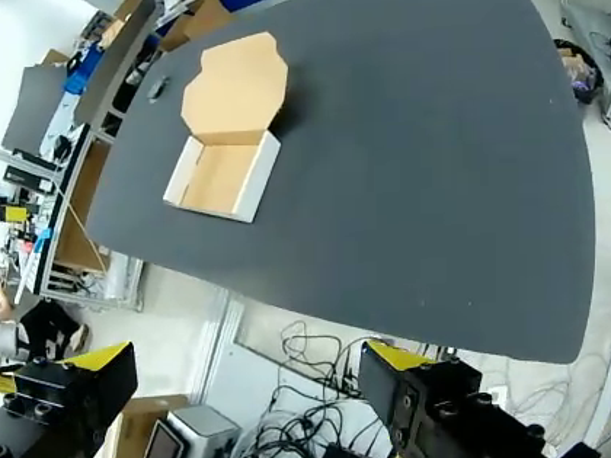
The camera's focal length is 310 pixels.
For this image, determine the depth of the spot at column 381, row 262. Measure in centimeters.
35.4 cm.
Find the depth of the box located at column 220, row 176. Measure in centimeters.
53.2 cm.
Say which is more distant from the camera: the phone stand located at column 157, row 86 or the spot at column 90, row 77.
The spot at column 90, row 77.
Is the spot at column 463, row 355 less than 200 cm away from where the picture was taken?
Yes.
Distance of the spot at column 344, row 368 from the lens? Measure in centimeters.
103.1 cm.
